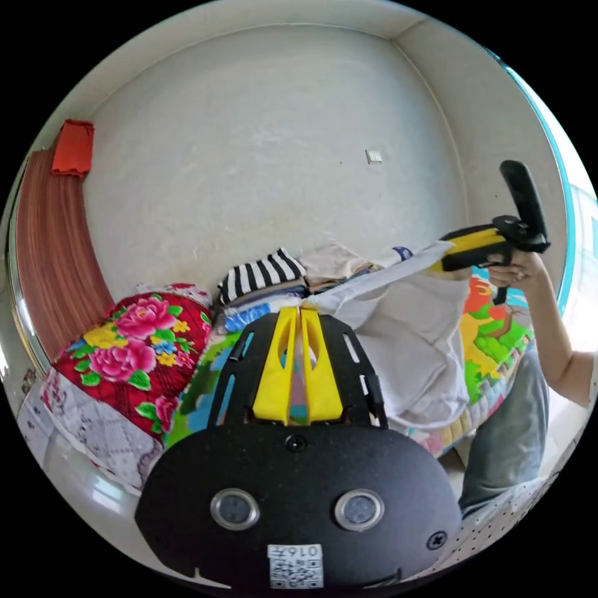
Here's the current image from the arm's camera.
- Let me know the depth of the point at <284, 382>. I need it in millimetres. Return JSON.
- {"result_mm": 71}
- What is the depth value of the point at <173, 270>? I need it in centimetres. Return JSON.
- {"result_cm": 106.2}
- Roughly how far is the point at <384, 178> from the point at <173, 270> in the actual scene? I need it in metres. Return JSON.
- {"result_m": 1.775}
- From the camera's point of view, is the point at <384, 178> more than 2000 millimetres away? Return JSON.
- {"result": false}
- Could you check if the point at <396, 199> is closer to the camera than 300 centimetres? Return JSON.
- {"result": true}
